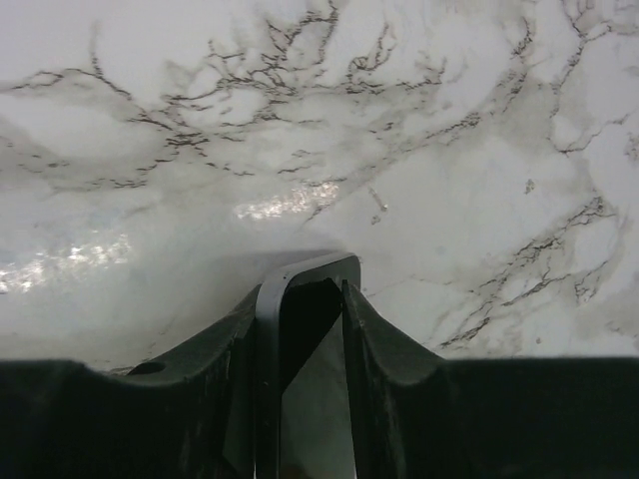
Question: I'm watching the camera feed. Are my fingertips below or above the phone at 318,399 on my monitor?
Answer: Above

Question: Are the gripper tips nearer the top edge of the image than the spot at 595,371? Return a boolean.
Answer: True

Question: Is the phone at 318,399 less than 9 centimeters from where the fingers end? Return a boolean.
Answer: True

